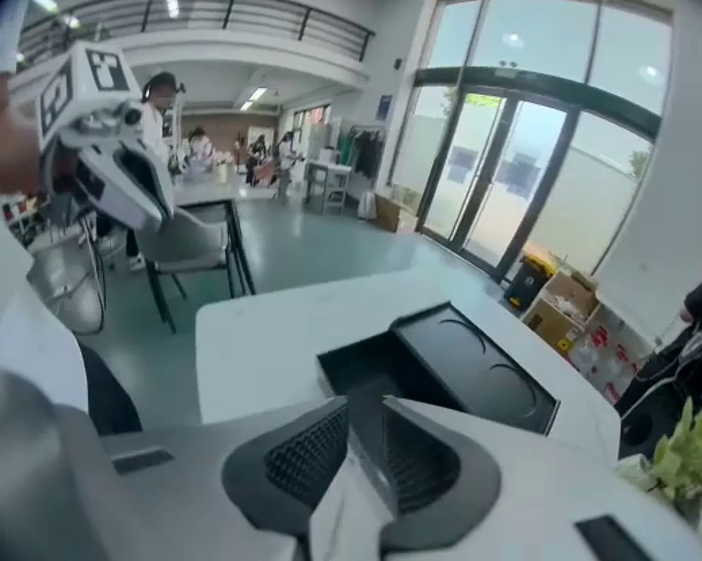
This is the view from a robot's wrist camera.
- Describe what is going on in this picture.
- A gripper with dark textured fingers is held over a white table in a large, bright indoor space with tall glass doors. Another gripper device with black-and-white markers is at the upper left, near a person's arm. Several people can be seen in the background, beneath an upper level with a railing.
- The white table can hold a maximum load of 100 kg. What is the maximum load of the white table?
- 100 kg
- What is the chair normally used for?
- It is used for sitting on.
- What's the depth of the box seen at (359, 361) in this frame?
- Approximately 0.28 m.
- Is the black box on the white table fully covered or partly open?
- Partly open
